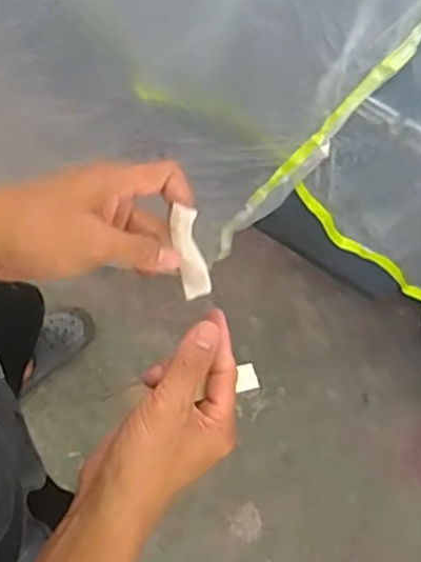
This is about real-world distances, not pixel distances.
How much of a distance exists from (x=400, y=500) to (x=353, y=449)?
12.5 cm

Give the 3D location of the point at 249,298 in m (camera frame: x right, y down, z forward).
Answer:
(0.084, 0.036, 1.412)

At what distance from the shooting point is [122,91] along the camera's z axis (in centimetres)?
83.2

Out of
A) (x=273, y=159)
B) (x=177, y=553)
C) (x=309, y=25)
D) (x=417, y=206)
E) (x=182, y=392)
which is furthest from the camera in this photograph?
(x=177, y=553)

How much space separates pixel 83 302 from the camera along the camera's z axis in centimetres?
138.7

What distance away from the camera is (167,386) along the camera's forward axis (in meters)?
0.41

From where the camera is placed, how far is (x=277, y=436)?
1.33 m

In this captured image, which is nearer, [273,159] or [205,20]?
[205,20]

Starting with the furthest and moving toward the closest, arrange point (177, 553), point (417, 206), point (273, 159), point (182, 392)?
point (177, 553), point (273, 159), point (417, 206), point (182, 392)

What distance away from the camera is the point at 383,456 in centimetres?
130.9

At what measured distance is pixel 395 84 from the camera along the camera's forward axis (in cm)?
70.6

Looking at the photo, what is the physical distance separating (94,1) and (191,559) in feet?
3.31

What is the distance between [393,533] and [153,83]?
0.96m

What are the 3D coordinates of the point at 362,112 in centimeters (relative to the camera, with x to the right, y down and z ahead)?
(17.5, -19.5, 75.0)

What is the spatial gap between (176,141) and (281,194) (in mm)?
164

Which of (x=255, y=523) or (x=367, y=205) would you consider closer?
(x=367, y=205)

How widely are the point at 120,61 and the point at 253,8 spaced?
19.1cm

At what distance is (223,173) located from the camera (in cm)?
92.9

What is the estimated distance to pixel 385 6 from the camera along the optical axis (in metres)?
0.65

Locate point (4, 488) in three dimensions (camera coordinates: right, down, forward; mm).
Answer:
(-130, 131, 414)

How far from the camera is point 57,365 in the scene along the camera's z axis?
1266 millimetres

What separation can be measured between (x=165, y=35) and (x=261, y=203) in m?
0.30

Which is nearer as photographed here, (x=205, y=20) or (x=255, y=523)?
(x=205, y=20)
